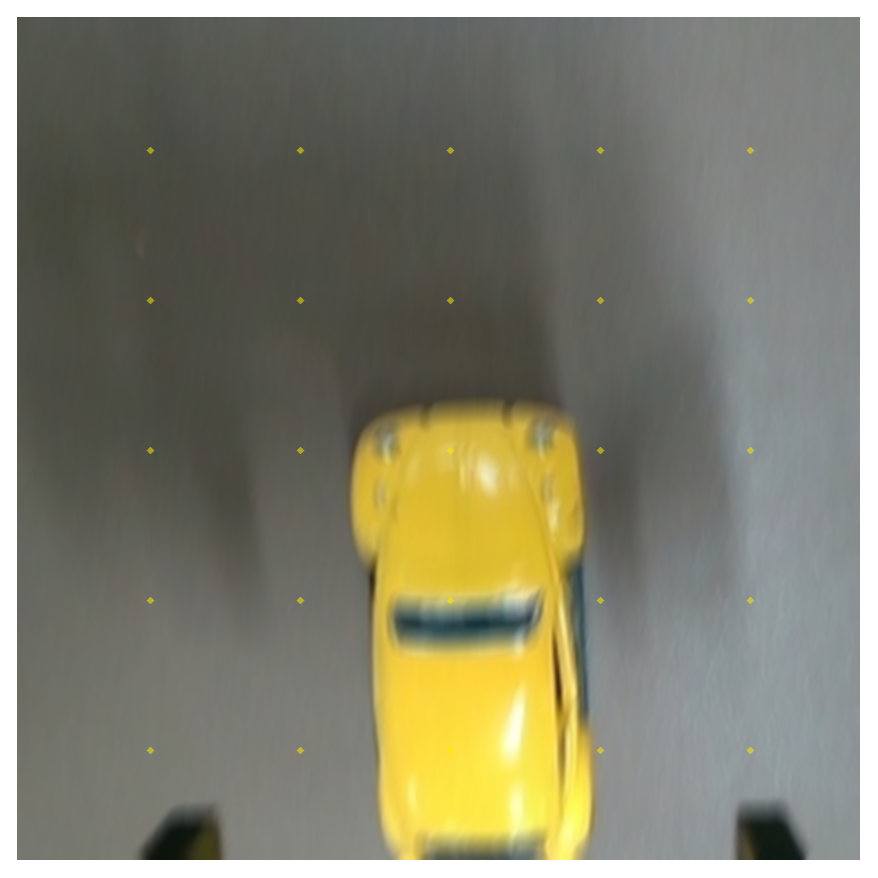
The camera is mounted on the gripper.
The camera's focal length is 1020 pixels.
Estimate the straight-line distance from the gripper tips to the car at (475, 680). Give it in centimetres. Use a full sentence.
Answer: From the fingertips, the distance to the car at (475, 680) comes to 2.9 cm.
